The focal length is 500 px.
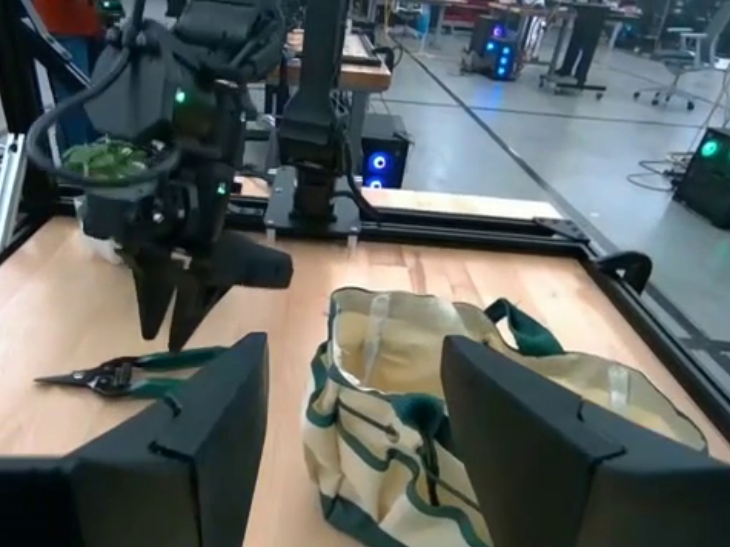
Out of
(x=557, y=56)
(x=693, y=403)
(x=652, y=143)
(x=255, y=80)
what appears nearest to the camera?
(x=255, y=80)

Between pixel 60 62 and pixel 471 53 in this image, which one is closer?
pixel 60 62

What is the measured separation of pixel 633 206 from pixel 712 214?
432 mm

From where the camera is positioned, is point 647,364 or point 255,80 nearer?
point 255,80

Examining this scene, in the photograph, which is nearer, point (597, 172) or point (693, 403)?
point (693, 403)

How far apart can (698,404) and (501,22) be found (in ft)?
19.89

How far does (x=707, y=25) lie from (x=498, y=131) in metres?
2.39

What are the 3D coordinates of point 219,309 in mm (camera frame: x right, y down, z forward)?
(-152, 38, 505)

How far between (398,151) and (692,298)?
1492 millimetres

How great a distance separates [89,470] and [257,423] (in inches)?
2.18

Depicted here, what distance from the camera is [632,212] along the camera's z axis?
3.21 metres

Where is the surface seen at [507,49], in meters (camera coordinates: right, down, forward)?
(1.583, -2.508, 5.744)

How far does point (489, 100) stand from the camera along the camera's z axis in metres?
5.31

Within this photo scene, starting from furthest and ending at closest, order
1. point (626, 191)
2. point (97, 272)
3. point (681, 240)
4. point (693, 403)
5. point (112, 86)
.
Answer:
point (626, 191)
point (681, 240)
point (97, 272)
point (693, 403)
point (112, 86)

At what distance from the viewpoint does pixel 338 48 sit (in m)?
0.55

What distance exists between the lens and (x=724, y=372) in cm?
196.5

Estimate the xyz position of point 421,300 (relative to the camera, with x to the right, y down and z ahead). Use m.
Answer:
(0.034, 0.017, 0.313)

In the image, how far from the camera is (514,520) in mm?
78

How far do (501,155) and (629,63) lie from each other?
320.1 cm

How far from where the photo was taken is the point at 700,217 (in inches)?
129.97

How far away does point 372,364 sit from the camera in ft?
1.08

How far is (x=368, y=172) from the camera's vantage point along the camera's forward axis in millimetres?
2399

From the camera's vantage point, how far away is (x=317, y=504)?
33.7 centimetres
